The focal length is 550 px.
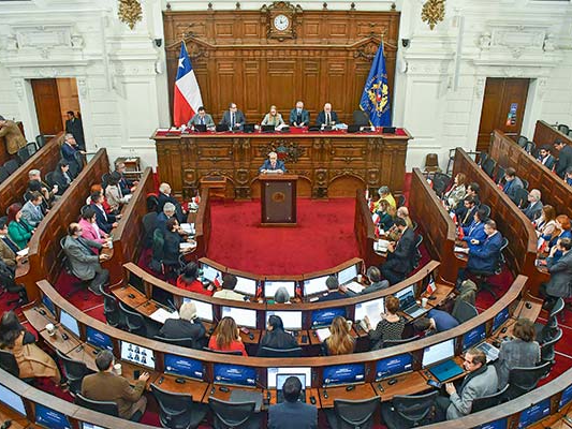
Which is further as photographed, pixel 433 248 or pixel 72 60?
pixel 72 60

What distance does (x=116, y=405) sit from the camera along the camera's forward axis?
4847 millimetres

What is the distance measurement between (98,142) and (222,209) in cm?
425

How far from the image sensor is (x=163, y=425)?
534cm

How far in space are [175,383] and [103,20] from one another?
9.45m

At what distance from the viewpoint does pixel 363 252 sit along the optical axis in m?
9.19

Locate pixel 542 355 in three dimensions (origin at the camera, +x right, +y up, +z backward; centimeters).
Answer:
(273, -150, -588)

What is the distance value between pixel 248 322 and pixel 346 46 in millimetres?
8448

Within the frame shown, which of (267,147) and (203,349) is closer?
(203,349)

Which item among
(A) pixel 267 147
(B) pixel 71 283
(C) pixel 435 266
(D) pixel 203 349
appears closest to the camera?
(D) pixel 203 349

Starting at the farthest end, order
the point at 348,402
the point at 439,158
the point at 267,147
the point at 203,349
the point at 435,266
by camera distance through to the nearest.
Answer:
1. the point at 439,158
2. the point at 267,147
3. the point at 435,266
4. the point at 203,349
5. the point at 348,402

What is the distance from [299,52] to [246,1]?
5.42 feet

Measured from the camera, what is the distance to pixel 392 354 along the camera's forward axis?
540cm

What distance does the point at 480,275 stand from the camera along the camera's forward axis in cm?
828

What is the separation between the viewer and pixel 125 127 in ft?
43.1

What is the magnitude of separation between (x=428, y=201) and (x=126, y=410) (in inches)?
246

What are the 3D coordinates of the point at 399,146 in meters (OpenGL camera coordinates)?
(2.34, 1.40, -11.31)

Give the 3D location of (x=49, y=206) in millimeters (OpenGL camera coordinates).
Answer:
(-4110, 140, -9511)

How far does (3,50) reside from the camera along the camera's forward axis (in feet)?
41.6

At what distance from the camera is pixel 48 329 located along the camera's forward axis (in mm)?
6237

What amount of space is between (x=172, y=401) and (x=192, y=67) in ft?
31.1

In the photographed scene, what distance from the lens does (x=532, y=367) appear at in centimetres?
537

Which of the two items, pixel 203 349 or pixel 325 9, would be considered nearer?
pixel 203 349
